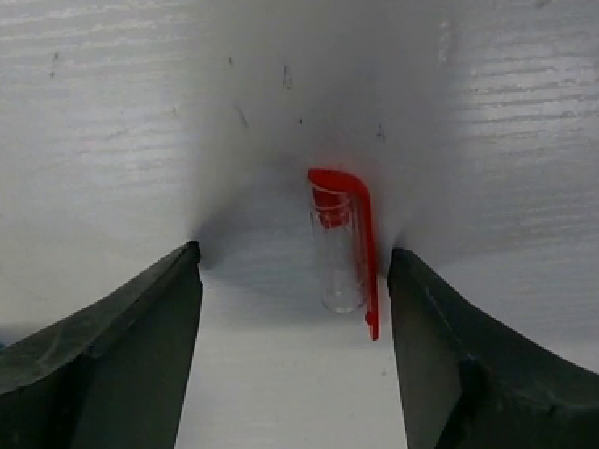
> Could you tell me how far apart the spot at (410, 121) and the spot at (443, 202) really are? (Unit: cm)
2.1 centimeters
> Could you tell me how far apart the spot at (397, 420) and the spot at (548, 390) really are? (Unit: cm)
12.0 centimeters
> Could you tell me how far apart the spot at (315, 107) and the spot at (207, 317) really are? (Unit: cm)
6.7 centimeters
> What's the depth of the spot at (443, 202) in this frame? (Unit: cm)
13.8 centimeters
